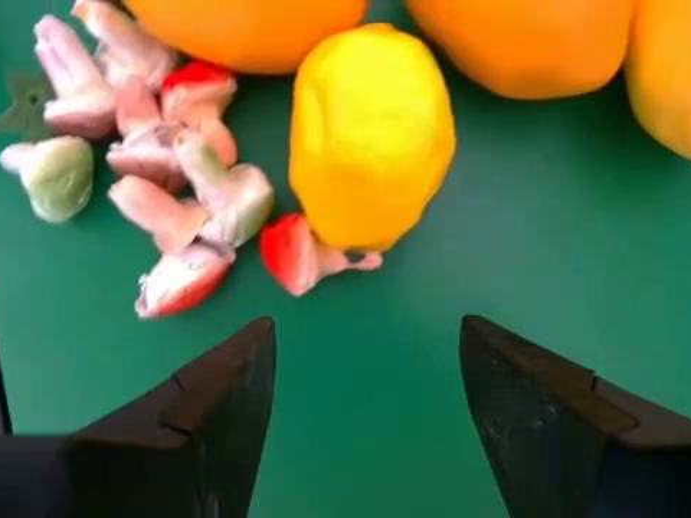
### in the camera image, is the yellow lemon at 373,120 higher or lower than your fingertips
Higher.

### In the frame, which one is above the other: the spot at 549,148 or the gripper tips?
The spot at 549,148.

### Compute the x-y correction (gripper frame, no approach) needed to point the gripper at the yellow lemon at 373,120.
Right by 0.002 m and up by 0.046 m.

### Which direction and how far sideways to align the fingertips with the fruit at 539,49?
Right by 0.053 m.

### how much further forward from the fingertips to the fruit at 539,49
Approximately 0.057 m.

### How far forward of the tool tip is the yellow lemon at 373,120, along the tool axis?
Approximately 0.038 m.

